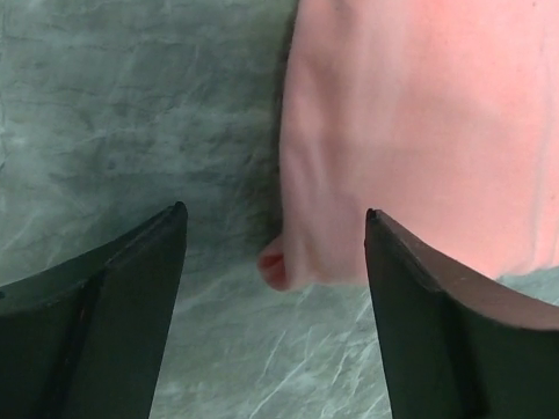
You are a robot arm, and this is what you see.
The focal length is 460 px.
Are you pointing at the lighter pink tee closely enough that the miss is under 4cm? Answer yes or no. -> no
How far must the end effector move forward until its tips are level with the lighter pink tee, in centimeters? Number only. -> 5.0
